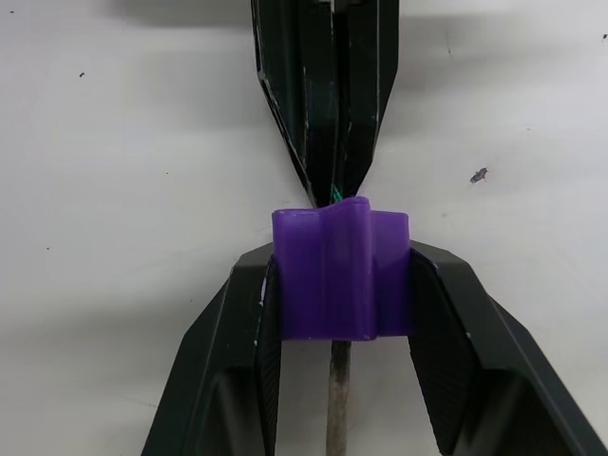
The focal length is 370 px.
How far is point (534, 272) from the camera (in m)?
0.113
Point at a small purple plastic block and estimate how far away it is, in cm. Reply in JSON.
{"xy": [343, 252], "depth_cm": 7.9}
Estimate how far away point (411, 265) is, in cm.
8.2
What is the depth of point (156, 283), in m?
0.099
